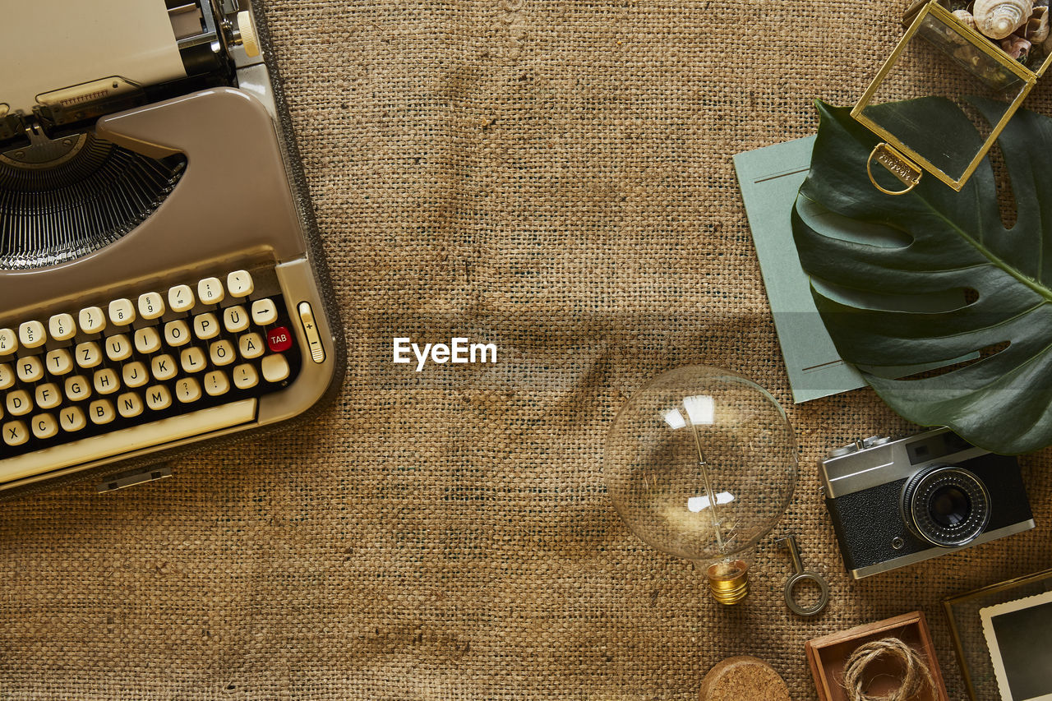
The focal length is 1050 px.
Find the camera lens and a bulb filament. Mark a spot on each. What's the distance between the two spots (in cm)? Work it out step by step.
Camera lens: at (946, 505), depth ≈ 65.5 cm
Bulb filament: at (708, 486), depth ≈ 61.4 cm
Difference in the image plane ≈ 15.6 cm
Depth difference = 65.5 - 61.4 = 4.1 cm
Distance = √(difference in the image plane² + depth difference²) = √(15.6² + 4.1²) = 16.1 cm
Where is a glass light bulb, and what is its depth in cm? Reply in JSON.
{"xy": [702, 471], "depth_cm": 61.4}
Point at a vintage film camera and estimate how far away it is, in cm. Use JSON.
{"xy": [920, 498], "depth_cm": 64.1}
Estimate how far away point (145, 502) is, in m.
0.690
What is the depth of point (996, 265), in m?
0.653
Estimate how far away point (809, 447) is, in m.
0.687
